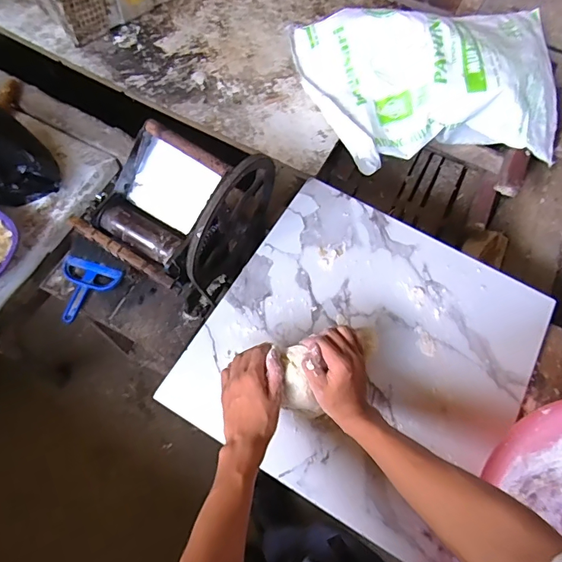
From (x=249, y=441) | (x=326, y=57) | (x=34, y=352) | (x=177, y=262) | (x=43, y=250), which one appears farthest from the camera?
(x=34, y=352)

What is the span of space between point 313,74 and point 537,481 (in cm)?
103.6

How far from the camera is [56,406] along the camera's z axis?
57.62 inches

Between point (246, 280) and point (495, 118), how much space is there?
80.4 centimetres

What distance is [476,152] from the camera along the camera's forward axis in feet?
4.07

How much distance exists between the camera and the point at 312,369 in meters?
0.55

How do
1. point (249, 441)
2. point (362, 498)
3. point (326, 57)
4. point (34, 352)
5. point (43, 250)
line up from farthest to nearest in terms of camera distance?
point (34, 352), point (326, 57), point (43, 250), point (362, 498), point (249, 441)

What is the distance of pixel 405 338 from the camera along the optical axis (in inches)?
28.00

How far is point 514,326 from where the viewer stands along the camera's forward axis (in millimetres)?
730

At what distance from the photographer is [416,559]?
575 mm

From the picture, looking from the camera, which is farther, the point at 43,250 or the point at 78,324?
the point at 78,324

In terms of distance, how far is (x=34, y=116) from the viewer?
3.828 feet

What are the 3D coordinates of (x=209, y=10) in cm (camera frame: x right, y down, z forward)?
(-22.6, -85.0, 135.4)

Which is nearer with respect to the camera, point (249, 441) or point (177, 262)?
point (249, 441)

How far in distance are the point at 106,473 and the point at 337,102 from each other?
4.624ft

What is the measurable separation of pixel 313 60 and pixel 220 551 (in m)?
1.13

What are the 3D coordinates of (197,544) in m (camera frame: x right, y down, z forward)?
(-0.078, 0.246, 0.393)

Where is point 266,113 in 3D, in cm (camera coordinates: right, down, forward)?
(-4.2, -47.0, 120.1)

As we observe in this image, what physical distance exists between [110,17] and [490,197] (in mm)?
1216

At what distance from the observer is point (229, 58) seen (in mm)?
1265

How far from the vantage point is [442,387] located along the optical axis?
2.224 feet

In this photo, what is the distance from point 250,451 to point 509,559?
26.8 centimetres

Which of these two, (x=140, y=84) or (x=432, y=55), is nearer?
(x=432, y=55)
